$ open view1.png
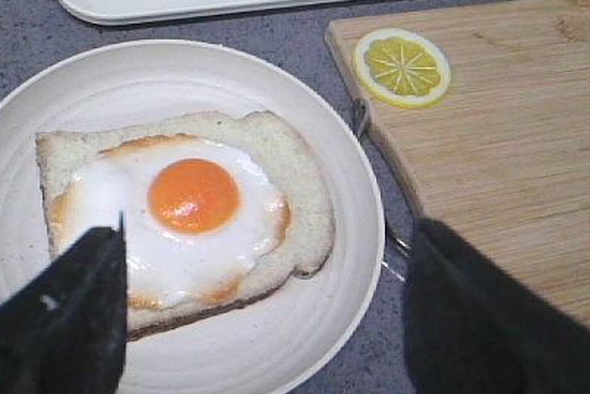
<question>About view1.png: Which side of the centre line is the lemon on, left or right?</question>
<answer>right</answer>
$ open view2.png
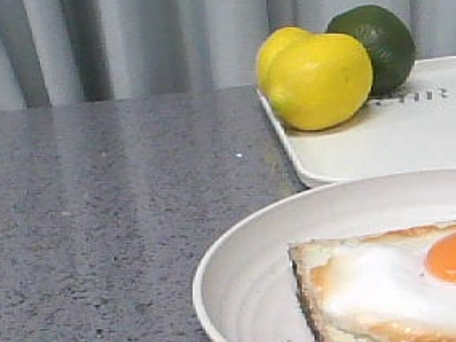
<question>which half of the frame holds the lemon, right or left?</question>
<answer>right</answer>
